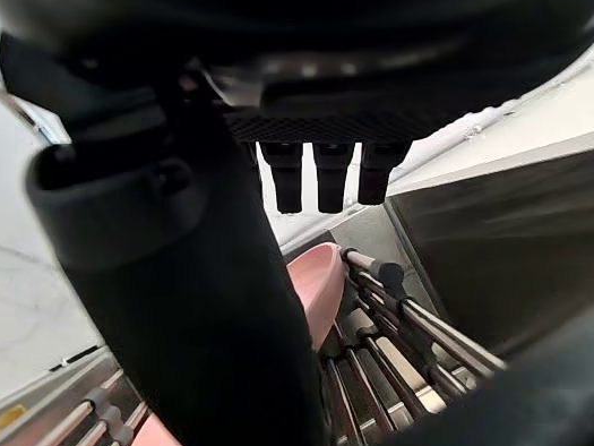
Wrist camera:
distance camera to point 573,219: 0.153 m
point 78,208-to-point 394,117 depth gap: 0.021 m
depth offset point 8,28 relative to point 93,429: -0.182 m
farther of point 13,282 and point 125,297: Point 13,282
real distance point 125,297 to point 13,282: 0.549 m
